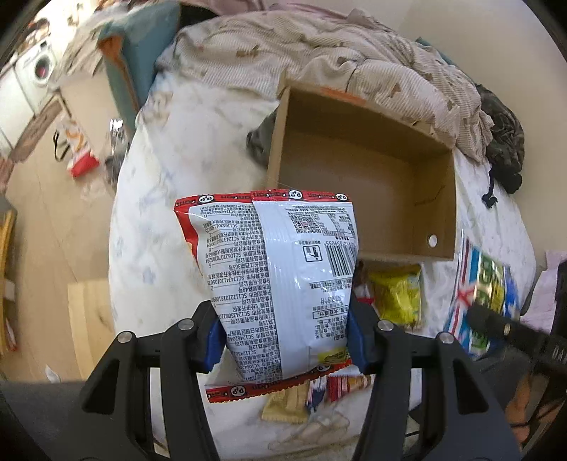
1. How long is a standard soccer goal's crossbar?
A standard full-size soccer goal is 7.32 meters wide between the posts.
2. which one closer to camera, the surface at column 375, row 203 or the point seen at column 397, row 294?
It's the point seen at column 397, row 294.
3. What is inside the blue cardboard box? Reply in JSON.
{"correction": "the cardboard box is brown, not blue", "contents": "nothing visible, it looks empty"}
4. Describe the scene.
A black gripper holds a shiny, mostly silver and white package with red edges above a bed with a patterned white sheet. An open, empty brown box and several colorful packages lie on the bed, with a crumpled blanket at the far end. A wooden floor with some items on it is visible to the left.
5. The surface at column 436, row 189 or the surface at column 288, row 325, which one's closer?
The surface at column 288, row 325 is nearer the lens.
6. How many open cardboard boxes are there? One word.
One
